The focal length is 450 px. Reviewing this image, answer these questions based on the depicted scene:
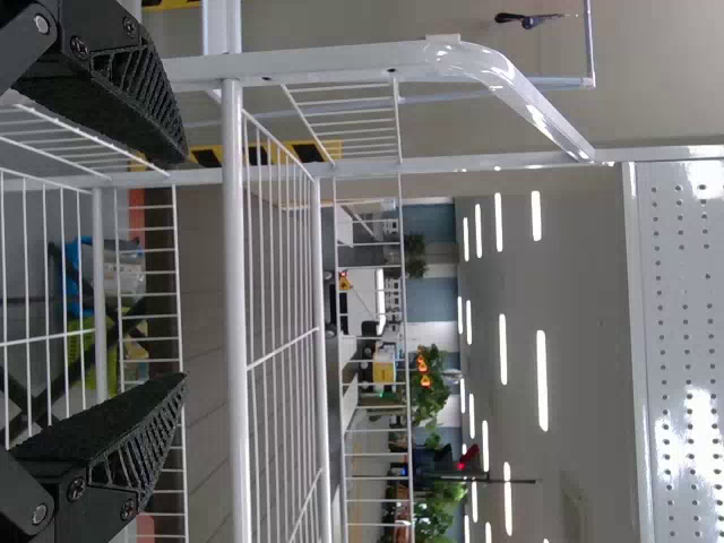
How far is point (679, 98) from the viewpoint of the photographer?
1.408 meters

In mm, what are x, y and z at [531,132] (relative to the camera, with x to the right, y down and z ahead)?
(561, -444, 1460)

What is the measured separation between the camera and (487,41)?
1491mm

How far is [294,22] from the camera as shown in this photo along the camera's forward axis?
1.581 meters

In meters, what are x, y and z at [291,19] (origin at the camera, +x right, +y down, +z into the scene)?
(-0.250, -0.888, 1.582)

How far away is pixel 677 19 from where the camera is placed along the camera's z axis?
142.0cm

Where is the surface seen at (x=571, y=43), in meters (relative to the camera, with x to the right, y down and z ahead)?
(0.698, -0.742, 1.458)

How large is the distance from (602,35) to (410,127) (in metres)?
0.692

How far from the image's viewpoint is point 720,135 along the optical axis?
4.555 feet

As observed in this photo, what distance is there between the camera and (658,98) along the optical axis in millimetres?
1415

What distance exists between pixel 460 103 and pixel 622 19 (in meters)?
0.584

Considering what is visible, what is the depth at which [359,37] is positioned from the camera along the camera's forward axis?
1548mm

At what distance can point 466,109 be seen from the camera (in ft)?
4.890

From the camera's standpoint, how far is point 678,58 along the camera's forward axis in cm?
141.4
